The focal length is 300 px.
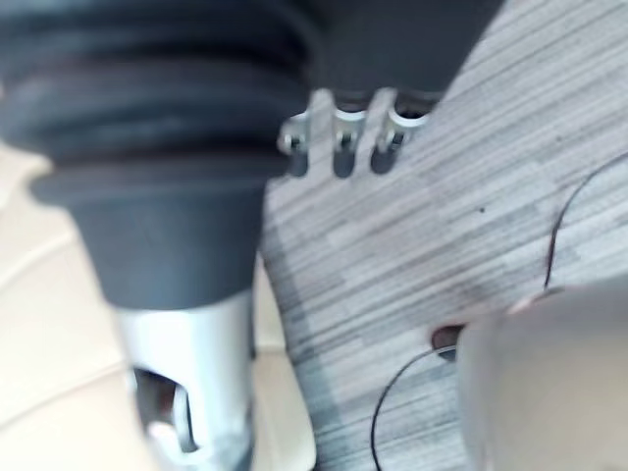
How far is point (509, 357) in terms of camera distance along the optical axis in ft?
0.491

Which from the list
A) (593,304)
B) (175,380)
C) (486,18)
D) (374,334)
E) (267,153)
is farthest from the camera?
(374,334)

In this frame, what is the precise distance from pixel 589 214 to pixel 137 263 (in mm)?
664

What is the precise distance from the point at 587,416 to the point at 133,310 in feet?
0.701

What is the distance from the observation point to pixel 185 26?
0.257ft

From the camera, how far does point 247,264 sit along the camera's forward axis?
0.123 m

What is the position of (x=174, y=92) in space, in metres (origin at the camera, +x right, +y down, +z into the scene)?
(-0.036, -0.043, 0.082)

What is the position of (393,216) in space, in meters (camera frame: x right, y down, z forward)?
(0.190, -0.065, 0.631)

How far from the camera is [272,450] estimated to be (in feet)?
1.284

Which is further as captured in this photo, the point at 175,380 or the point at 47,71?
the point at 175,380

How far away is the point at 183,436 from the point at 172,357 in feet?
0.148

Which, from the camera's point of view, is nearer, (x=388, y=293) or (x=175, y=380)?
(x=175, y=380)

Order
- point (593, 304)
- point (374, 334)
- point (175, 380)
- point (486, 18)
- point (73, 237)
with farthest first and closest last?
point (374, 334) > point (73, 237) > point (593, 304) > point (175, 380) > point (486, 18)

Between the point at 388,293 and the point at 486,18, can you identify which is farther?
the point at 388,293

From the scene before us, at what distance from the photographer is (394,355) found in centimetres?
55.2

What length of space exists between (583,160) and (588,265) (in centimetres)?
19.2

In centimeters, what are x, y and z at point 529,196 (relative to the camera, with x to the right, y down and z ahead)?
(40.8, -9.1, 53.6)

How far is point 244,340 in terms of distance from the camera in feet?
0.474

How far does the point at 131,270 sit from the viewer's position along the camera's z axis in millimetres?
109

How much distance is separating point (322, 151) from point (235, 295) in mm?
692

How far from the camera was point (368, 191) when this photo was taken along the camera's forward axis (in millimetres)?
671

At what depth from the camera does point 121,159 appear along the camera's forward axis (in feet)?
0.290

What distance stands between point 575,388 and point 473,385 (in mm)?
47
